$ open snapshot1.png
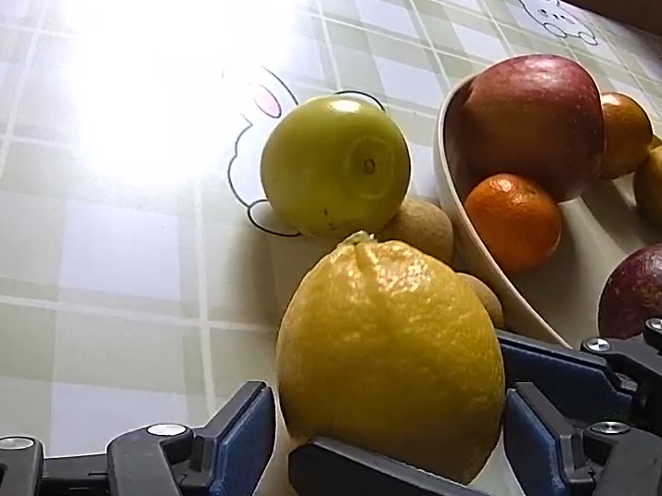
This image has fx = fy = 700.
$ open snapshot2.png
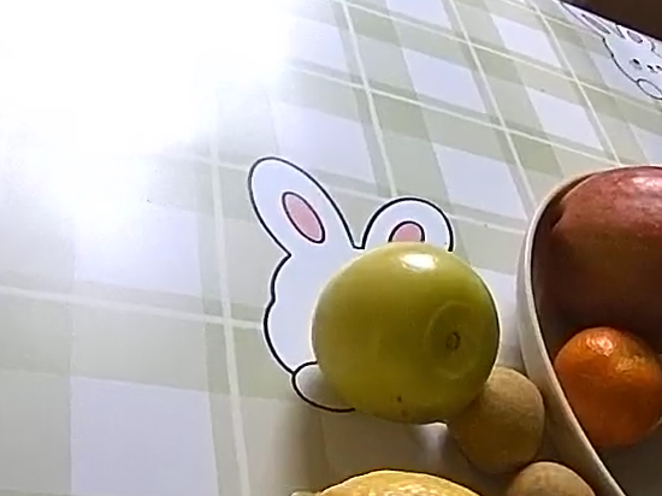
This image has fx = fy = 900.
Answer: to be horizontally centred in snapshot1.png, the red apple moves left.
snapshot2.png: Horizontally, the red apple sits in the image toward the right.
